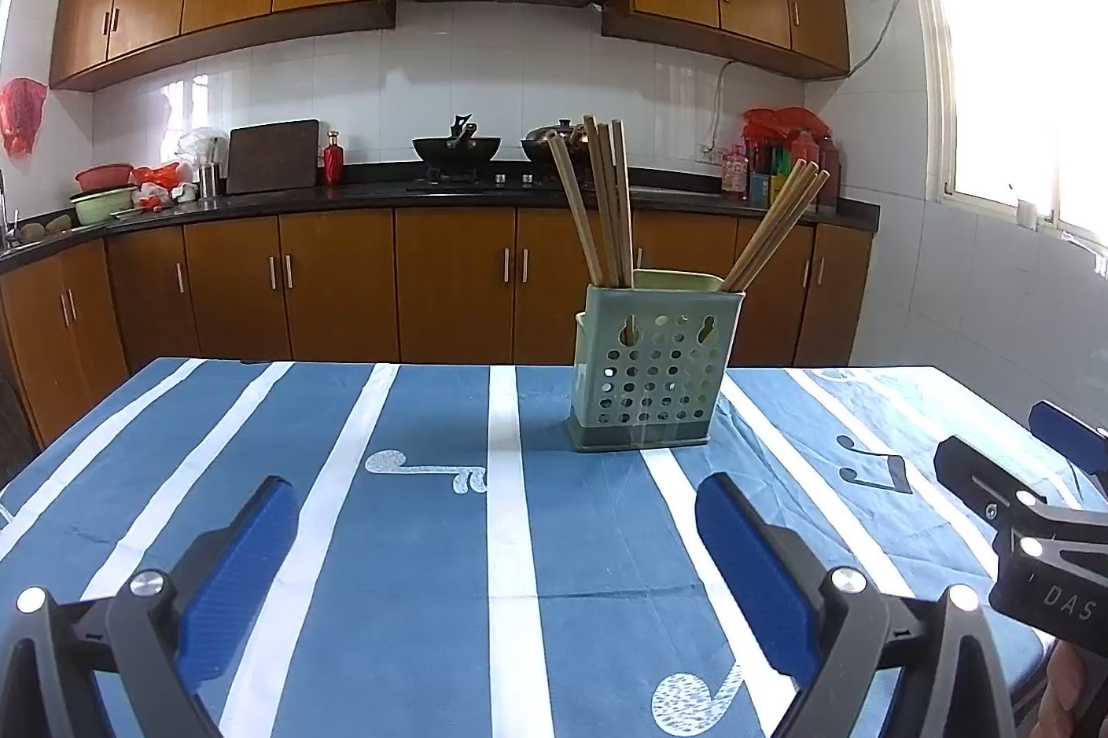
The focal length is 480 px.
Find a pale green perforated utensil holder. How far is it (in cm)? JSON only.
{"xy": [655, 343], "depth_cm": 36.9}
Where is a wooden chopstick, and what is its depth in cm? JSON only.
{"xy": [589, 247], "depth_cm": 33.0}
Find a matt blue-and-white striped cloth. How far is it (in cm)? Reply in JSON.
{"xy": [498, 641], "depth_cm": 22.5}
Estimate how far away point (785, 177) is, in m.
1.797
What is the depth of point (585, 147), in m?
1.596
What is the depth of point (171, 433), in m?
0.386
